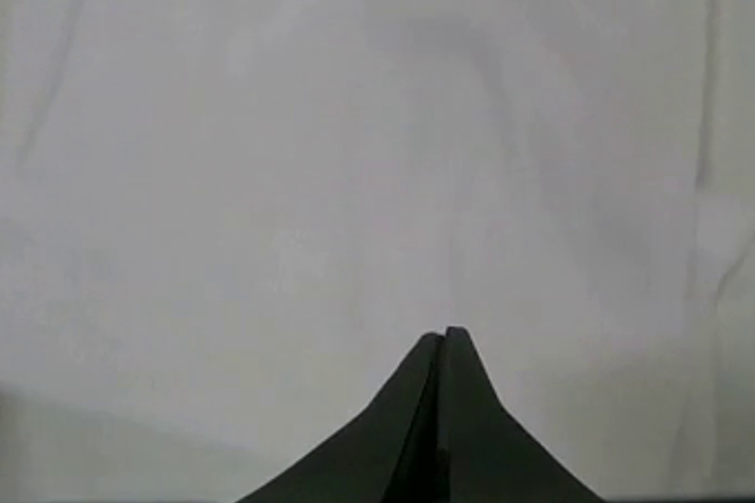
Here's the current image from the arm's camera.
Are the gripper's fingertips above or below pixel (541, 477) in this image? above
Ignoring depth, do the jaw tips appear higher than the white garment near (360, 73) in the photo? no
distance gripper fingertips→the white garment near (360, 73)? around 6.3 inches
